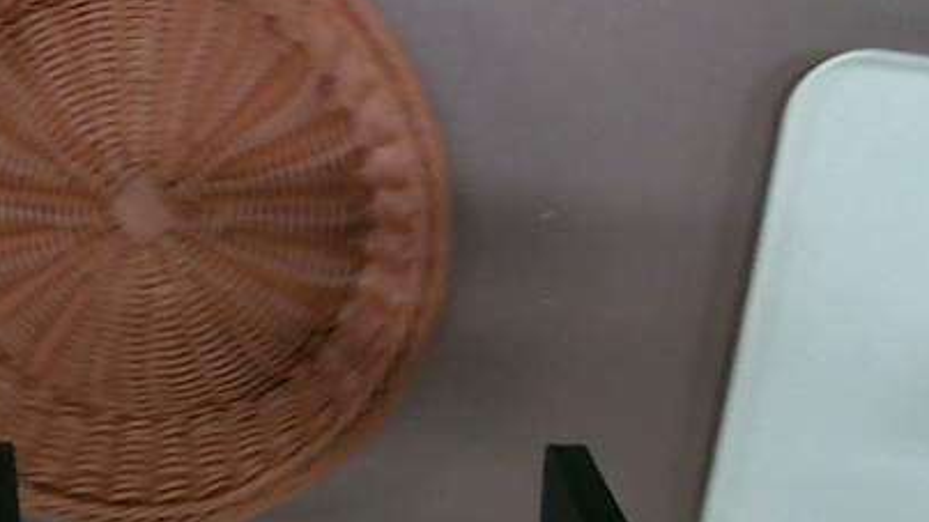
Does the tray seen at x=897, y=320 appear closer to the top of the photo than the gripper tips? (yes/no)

Yes.

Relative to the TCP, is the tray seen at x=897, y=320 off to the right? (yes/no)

yes

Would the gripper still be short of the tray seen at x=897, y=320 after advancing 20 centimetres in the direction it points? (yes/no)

yes

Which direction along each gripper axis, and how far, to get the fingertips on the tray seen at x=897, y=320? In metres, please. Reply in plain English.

In the end effector's own frame, reaching the tray seen at x=897, y=320 takes a move of 0.275 metres right, 0.063 metres down and 0.253 metres forward.

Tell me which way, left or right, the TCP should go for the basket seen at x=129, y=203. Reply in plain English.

For alignment with the basket seen at x=129, y=203, the direction of travel is left.

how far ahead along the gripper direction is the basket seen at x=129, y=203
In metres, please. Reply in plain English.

The forward distance from the fingertips along the gripper's pointing direction to the basket seen at x=129, y=203 is 0.275 metres.

